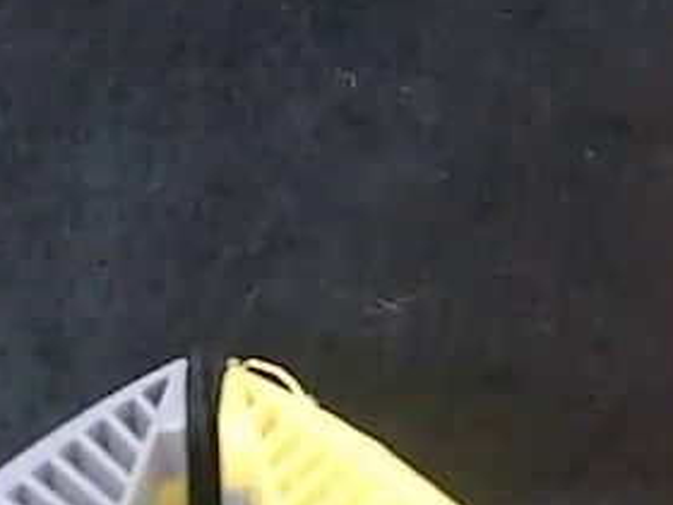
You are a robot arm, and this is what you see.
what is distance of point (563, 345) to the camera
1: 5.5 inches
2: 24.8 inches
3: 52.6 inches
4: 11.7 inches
1
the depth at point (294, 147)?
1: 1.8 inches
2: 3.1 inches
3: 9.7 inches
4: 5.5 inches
4
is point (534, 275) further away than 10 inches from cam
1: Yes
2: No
2
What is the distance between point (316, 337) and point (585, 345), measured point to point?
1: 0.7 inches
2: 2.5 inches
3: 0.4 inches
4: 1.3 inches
4
